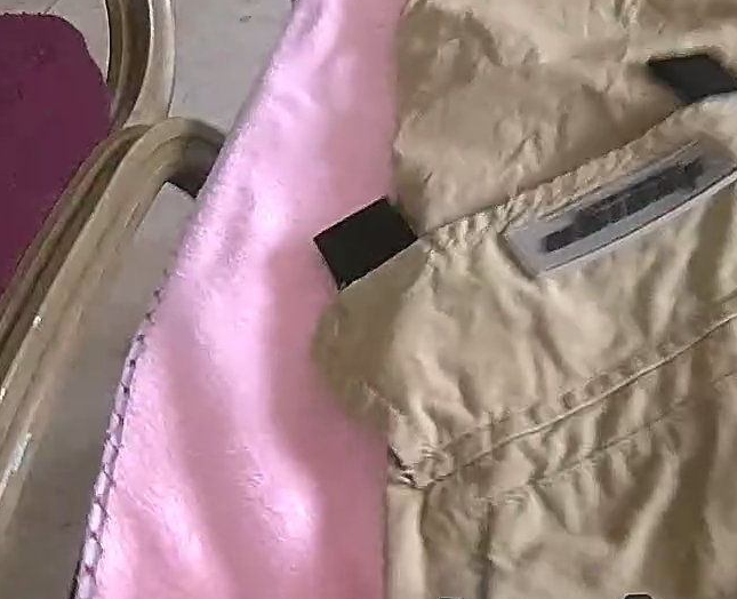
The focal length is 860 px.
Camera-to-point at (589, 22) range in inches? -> 10.8
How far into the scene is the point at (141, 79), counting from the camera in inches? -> 12.8
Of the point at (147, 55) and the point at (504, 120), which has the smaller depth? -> point at (504, 120)
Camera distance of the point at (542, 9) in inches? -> 11.1
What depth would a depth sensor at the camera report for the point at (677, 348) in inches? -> 7.3
